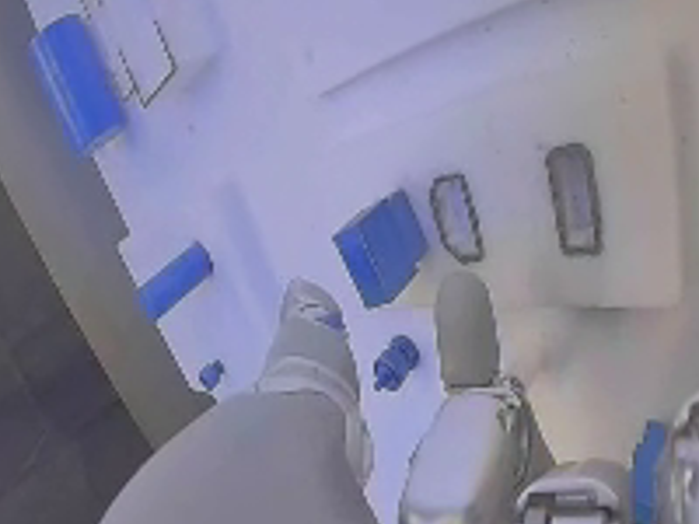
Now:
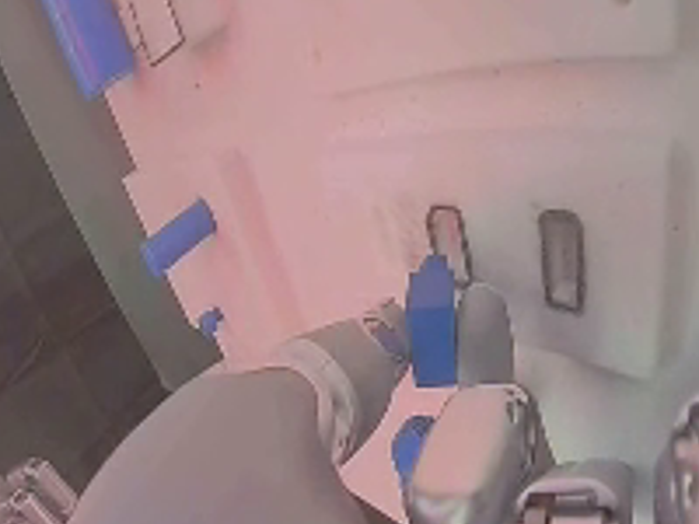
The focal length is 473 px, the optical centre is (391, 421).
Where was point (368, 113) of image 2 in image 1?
[363, 105]
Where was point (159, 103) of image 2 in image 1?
[150, 155]
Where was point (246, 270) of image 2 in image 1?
[244, 308]
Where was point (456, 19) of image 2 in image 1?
out of view
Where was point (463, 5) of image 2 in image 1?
out of view
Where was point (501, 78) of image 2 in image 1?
[492, 34]
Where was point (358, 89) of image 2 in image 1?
[351, 79]
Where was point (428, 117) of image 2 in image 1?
[423, 92]
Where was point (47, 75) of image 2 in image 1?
[37, 156]
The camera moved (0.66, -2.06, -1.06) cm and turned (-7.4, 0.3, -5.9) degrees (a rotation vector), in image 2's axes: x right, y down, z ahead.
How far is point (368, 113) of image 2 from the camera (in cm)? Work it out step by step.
Same point in image 1: (363, 105)
Lens distortion: too large to triangulate
Depth ≈ 13.6 cm
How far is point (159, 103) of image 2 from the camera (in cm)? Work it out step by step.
Same point in image 1: (150, 155)
Lens distortion: too large to triangulate
Depth ≈ 22.0 cm
